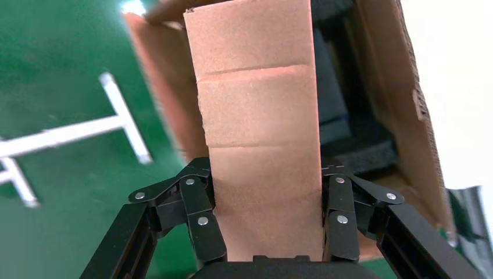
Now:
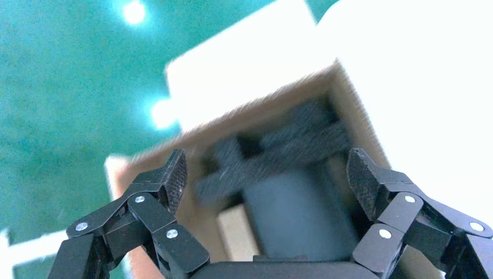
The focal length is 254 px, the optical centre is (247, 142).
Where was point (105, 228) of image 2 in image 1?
on the gripper
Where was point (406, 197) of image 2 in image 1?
on the gripper
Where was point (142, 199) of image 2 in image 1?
on the gripper
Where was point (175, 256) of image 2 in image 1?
on the gripper
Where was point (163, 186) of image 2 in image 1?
on the gripper
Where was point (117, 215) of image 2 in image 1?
on the gripper
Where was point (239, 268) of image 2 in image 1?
on the gripper
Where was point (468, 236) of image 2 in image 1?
on the gripper
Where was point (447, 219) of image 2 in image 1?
on the gripper
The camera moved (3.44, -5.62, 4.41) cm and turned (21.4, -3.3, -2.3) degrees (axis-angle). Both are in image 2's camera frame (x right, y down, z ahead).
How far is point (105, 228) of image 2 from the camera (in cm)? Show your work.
Match in image 1: it moves with the camera, so can't triangulate
Depth ≈ 9.4 cm
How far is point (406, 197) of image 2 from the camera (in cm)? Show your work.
Match in image 1: it moves with the camera, so can't triangulate
Depth ≈ 10.4 cm
